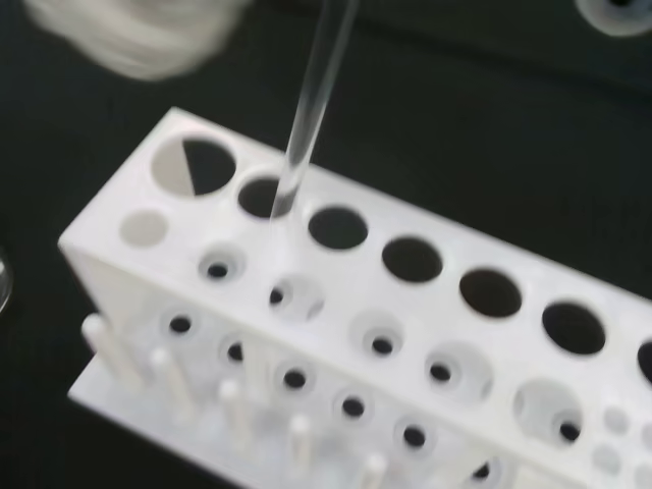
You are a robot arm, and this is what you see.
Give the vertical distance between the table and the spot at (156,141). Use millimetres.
Its height is 82 millimetres.

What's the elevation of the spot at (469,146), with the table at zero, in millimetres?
Its height is 0 millimetres.

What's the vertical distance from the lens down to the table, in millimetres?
The camera is at 275 millimetres.

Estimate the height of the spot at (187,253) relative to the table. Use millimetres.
It's 81 millimetres up.

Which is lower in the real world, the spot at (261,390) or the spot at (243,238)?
It's the spot at (261,390).

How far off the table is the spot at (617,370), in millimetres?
Its height is 81 millimetres.

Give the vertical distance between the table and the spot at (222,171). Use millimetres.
Its height is 0 millimetres.

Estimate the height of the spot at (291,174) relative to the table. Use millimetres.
Its height is 91 millimetres.

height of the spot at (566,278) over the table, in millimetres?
It's 79 millimetres up.

